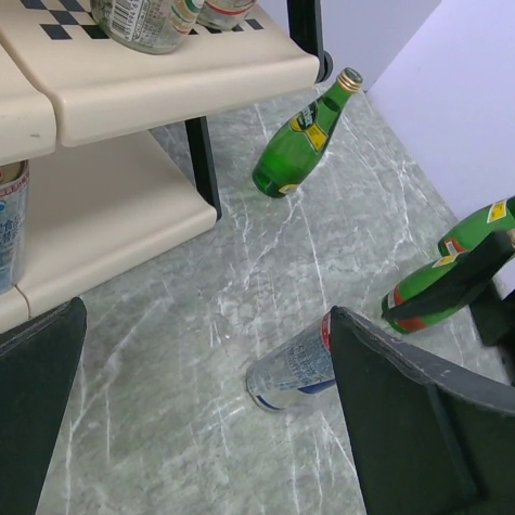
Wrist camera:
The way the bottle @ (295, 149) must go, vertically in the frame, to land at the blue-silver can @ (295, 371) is down.
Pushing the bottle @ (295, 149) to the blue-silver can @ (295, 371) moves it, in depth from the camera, closer
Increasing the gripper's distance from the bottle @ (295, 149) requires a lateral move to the left.
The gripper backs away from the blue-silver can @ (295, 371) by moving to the left.
